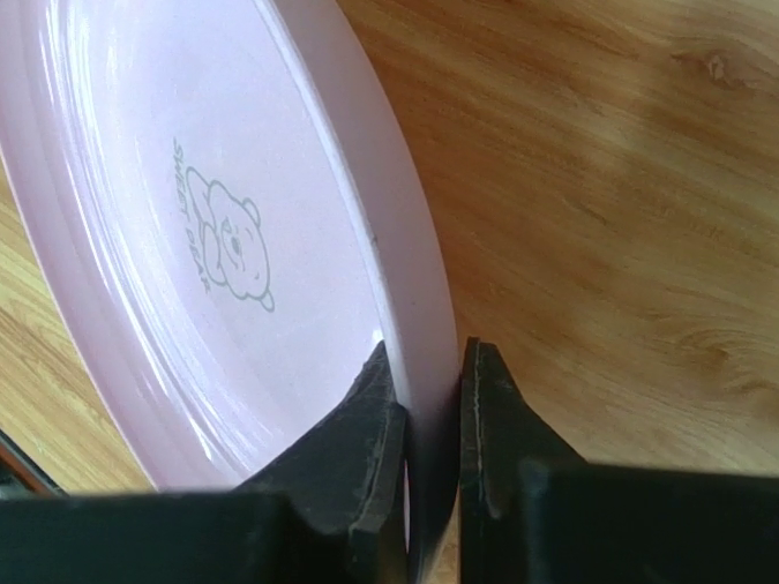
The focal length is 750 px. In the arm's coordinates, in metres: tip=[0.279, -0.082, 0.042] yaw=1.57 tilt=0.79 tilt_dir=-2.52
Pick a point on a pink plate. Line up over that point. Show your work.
Pink plate: pixel (207, 157)
Spot straight below the gripper: (500, 315)
Error right in the picture ≈ -0.085 m
Error up in the picture ≈ 0.034 m
Picture right, in the arm's axes = (cos(yaw), sin(yaw)) = (cos(1.57), sin(1.57)) = (0.001, 1.000)
Picture up, in the arm's axes = (-sin(yaw), cos(yaw)) = (-1.000, 0.001)
Move = error right * picture right + error up * picture up = -0.085 * (0.001, 1.000) + 0.034 * (-1.000, 0.001) = (-0.034, -0.085) m
Goal = tip + move = (0.279, -0.082) + (-0.034, -0.085) = (0.245, -0.167) m
Length of the move = sqrt((-0.034)^2 + (-0.085)^2) = 0.092 m
Lined up before the move (within 0.02 m)? 0.092 >= 0.02, so no
